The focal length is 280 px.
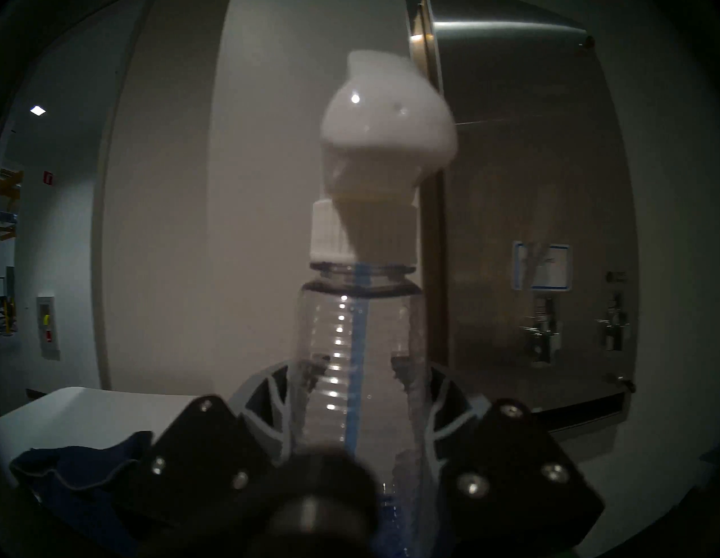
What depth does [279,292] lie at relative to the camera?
0.354 m

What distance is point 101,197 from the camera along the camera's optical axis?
592mm

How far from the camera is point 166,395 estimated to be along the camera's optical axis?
1.753 feet

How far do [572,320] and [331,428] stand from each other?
14.54 inches

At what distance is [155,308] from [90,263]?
0.231 metres

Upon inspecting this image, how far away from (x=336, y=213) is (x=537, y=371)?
351 mm

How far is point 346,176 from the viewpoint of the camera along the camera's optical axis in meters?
0.084

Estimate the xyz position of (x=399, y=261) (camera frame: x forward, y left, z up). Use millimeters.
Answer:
(92, -13, 6)

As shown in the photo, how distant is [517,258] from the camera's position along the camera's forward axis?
31.7 cm

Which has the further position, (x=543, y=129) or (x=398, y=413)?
(x=543, y=129)

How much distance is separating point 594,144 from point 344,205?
0.443 m

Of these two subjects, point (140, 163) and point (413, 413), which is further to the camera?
point (140, 163)

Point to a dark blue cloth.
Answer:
[75,466]

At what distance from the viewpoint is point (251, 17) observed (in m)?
0.350

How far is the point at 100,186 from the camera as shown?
592 mm

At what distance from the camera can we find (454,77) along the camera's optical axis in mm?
313

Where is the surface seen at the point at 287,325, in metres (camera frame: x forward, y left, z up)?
(0.354, 0.094, -0.061)
